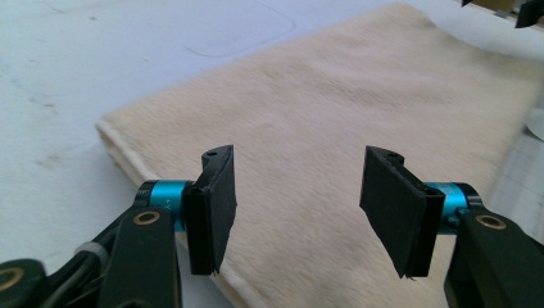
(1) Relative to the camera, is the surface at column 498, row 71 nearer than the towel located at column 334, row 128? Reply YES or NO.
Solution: NO
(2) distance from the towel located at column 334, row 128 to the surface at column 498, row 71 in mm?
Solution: 230 mm
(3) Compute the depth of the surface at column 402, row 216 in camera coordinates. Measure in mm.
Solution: 76 mm
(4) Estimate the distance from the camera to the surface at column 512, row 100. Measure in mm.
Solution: 259 mm
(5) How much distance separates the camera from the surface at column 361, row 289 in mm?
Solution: 127 mm
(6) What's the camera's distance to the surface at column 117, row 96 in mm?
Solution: 212 mm
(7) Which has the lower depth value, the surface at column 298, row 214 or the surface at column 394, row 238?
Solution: the surface at column 394, row 238
